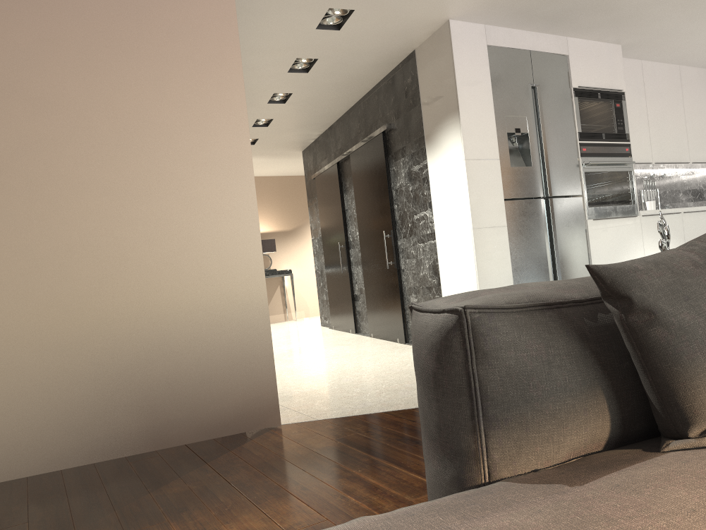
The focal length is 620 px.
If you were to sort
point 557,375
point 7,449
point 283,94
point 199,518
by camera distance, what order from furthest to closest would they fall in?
point 283,94, point 7,449, point 199,518, point 557,375

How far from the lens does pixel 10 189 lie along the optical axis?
2978 mm

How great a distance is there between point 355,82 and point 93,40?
3.08 m

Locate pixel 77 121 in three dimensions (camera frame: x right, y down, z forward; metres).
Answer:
(-1.28, -0.67, 3.07)

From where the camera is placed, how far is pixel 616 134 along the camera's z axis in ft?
17.2

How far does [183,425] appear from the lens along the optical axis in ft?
10.3

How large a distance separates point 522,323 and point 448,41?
12.7 feet

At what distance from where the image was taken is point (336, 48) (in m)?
4.91

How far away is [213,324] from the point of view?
3.21 meters

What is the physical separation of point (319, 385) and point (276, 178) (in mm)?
7126

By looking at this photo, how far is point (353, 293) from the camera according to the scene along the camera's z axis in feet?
23.9

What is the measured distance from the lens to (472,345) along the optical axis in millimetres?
1072

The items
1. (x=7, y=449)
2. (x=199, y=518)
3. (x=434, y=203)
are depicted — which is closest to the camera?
(x=199, y=518)

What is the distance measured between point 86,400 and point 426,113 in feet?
10.7

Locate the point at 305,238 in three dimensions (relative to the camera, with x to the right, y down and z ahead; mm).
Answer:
(-819, -462, 11093)

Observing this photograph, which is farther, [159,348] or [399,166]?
[399,166]

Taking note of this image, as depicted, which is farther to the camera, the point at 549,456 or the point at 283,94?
the point at 283,94

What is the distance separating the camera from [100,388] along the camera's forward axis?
305 cm

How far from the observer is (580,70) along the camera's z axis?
5.06 m

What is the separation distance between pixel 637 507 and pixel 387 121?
529cm

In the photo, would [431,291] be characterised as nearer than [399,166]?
Yes

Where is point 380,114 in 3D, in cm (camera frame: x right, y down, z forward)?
(27, -144, 594)

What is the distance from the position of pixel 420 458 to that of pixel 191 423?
129cm
